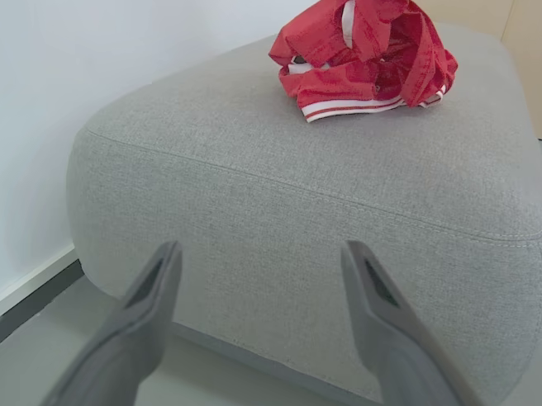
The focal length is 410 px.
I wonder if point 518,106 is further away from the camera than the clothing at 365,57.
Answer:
yes
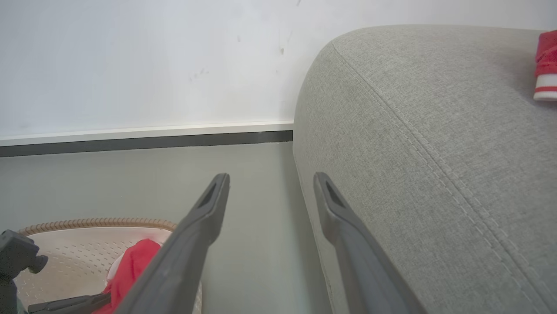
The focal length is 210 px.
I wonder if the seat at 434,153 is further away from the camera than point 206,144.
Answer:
no
